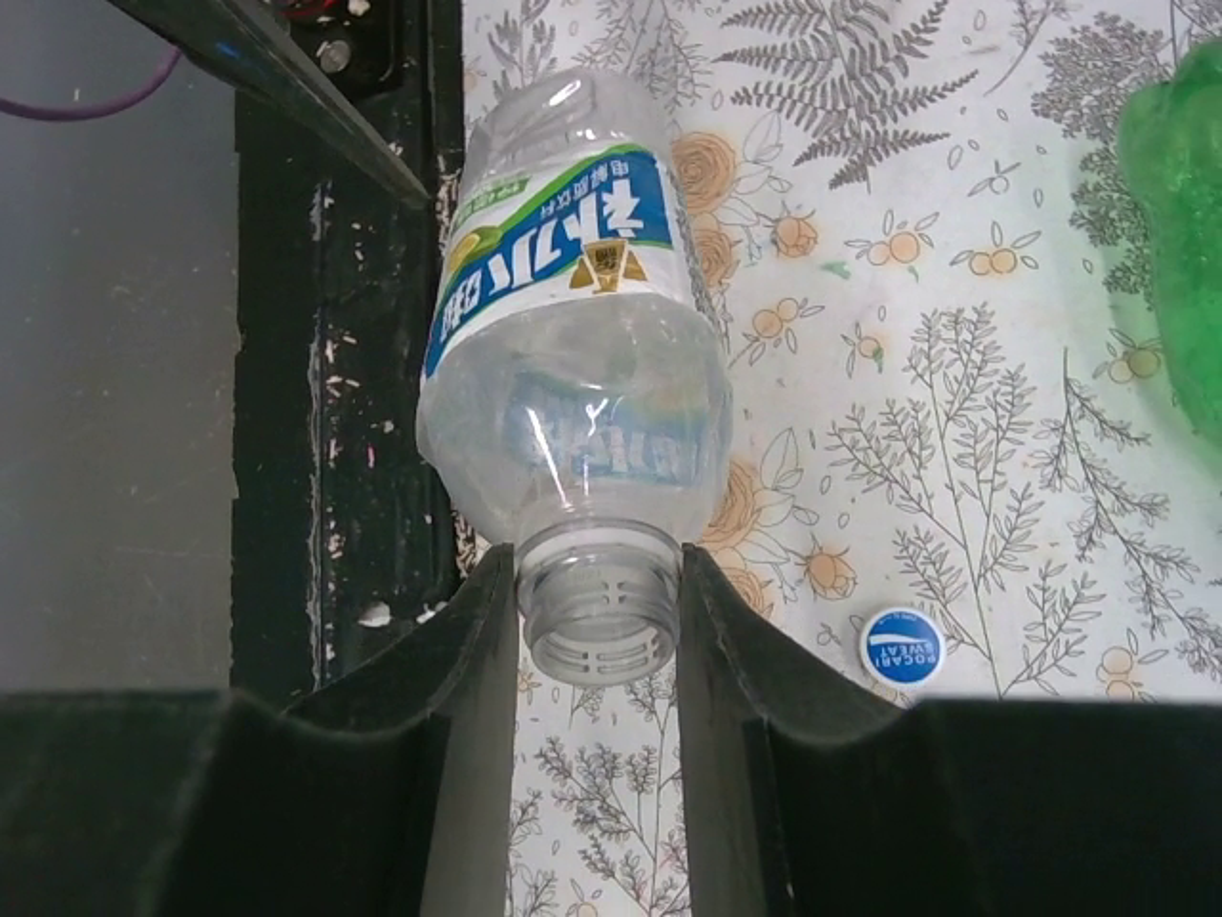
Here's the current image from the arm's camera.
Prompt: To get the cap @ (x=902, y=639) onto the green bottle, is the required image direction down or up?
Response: up

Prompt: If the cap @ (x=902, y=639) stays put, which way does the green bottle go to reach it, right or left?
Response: left

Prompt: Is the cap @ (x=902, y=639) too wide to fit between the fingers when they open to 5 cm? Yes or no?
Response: no

